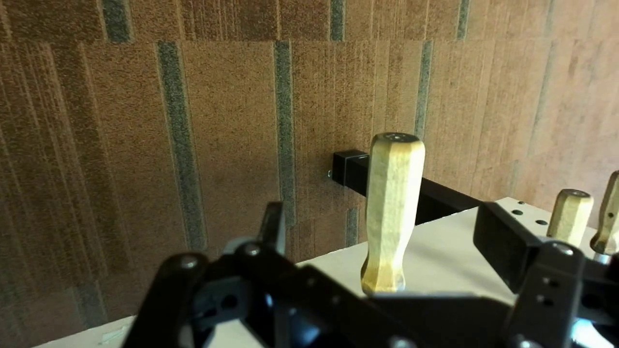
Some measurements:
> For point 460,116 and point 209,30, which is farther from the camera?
point 460,116
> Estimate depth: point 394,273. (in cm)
25.3
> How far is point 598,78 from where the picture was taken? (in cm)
211.5
